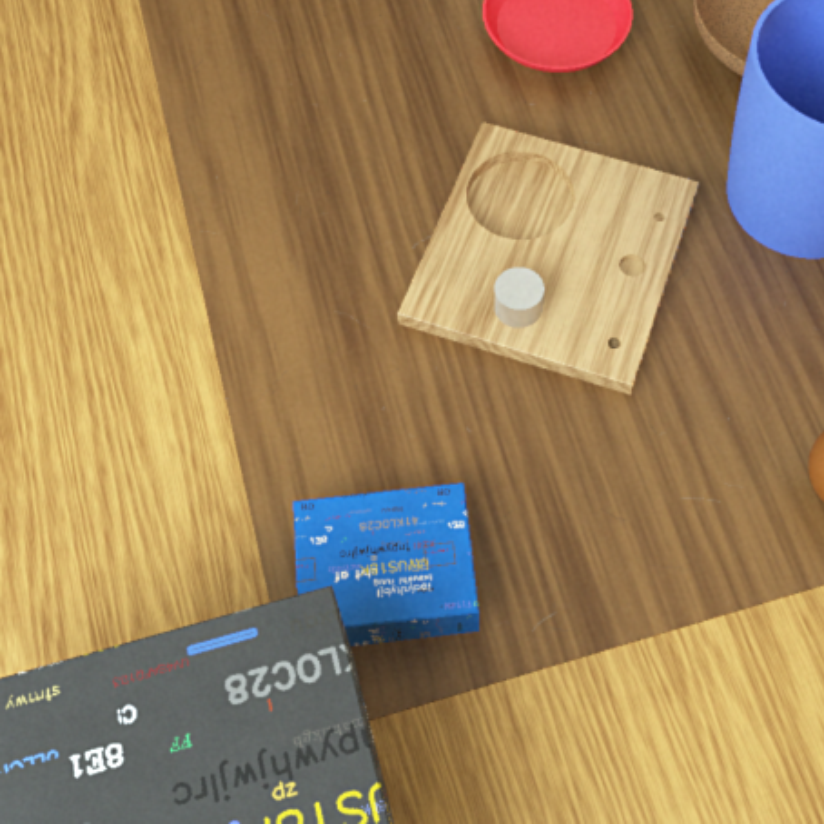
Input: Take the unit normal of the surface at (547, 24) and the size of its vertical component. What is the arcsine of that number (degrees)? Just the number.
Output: 90
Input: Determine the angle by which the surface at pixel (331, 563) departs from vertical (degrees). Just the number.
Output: 90
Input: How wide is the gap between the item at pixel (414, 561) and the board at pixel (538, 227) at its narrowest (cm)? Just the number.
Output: 7.9
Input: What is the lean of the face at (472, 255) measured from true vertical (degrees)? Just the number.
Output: 90
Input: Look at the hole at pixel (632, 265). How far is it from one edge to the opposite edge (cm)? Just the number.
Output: 1.3
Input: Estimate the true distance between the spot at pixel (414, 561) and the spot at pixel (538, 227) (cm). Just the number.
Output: 19.6
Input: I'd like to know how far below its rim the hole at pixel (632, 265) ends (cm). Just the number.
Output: 0.5
